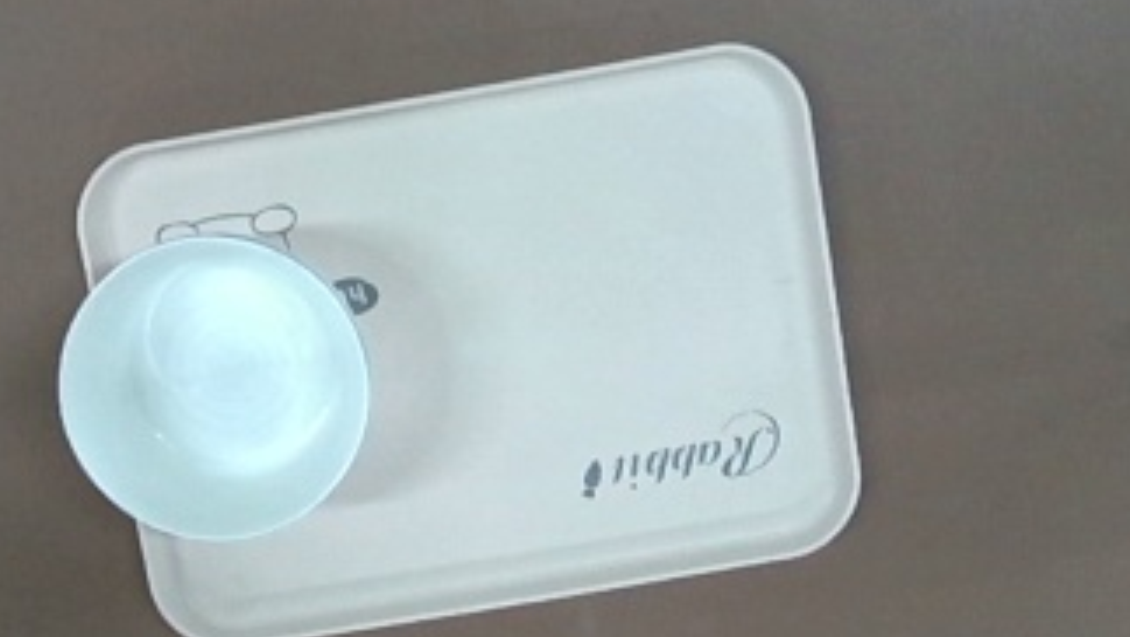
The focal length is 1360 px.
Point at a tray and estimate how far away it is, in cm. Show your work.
Pixel: (578, 264)
Edge pixels: (430, 98), (517, 598)
Apparent size = √((517 - 430)² + (598 - 98)²) = 508 px
Physical size ≈ 21.8 cm
Distance from the camera = focal length · physical size / apparent size = 1360 · 21.8 / 508 = 58.4 cm
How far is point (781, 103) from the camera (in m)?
0.562
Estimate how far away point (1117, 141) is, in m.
0.565
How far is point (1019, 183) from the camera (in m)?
0.567
